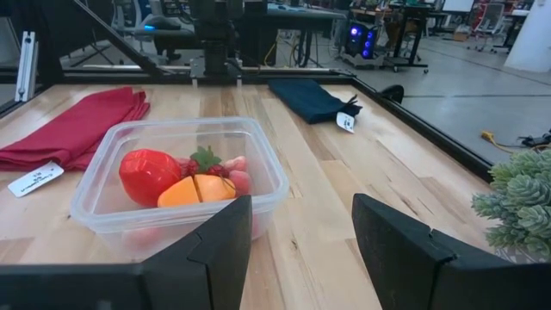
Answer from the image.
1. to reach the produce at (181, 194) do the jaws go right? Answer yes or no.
No
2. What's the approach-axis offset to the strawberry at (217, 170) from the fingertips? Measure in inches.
~7.5 in
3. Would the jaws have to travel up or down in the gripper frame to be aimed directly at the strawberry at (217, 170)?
Down
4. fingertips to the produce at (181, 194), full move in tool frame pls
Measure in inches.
4.1 in left, 3.0 in down, 5.8 in forward
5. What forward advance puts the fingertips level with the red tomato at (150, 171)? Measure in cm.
~16.1 cm
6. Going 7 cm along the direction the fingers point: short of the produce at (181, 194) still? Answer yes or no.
Yes
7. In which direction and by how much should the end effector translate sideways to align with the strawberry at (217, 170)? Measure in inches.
3.0 in left
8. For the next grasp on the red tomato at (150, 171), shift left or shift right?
Left
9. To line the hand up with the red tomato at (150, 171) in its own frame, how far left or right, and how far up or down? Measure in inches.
5.4 in left, 2.3 in down
